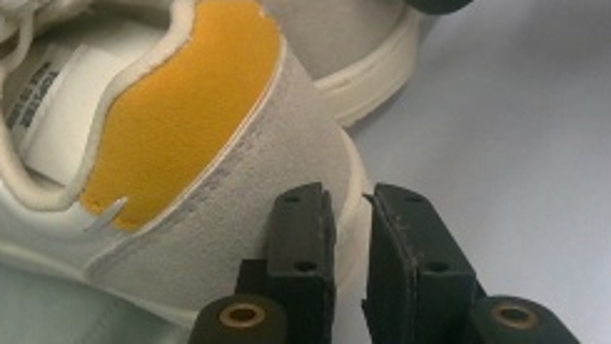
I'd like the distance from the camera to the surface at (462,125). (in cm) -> 16.9 cm
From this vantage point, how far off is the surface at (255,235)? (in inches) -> 3.6 in
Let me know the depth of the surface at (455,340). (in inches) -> 2.6 in
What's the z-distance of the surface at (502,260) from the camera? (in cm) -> 14.3 cm
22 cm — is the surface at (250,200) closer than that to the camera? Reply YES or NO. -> YES
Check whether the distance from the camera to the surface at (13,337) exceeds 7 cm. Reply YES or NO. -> YES
